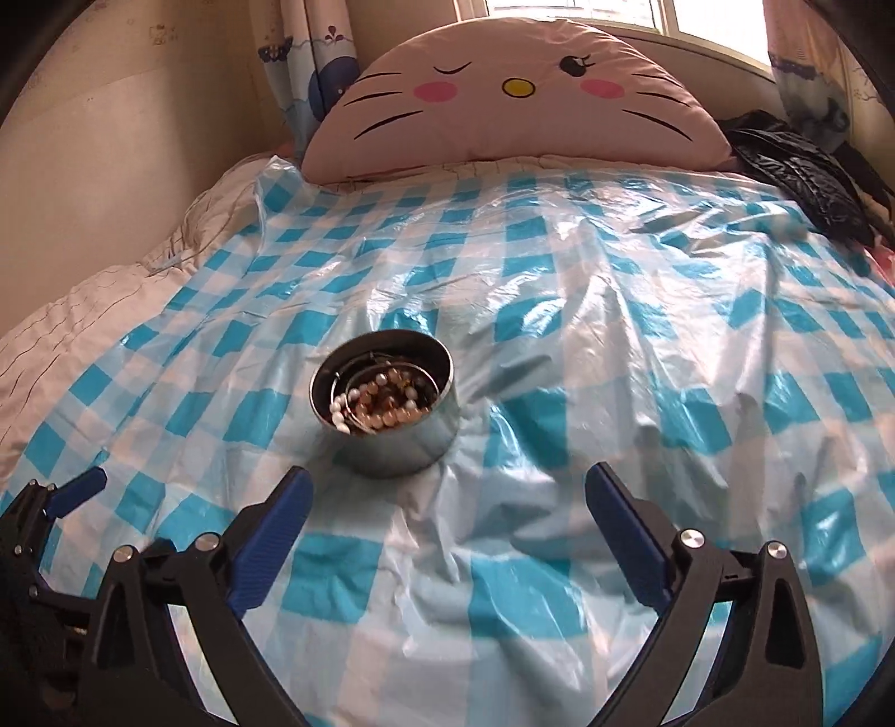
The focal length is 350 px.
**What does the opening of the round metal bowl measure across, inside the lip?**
~9.3 cm

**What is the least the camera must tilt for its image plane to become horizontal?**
~46 degrees

